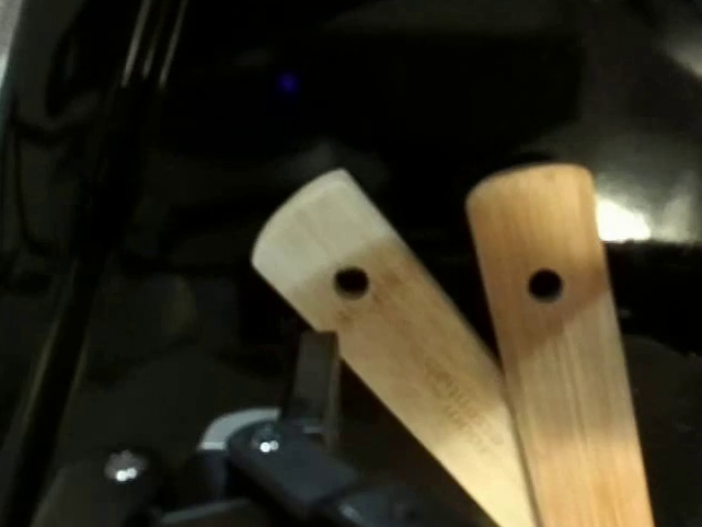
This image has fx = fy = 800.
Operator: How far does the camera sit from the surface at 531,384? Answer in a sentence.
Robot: The camera sees the surface at 531,384 at a depth of 0.164 m.
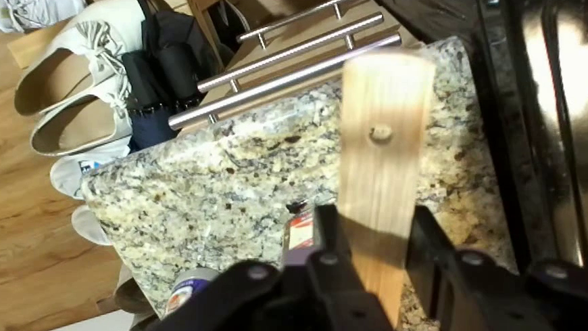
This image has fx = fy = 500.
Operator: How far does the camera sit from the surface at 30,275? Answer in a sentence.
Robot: The camera sees the surface at 30,275 at a depth of 1.444 m.
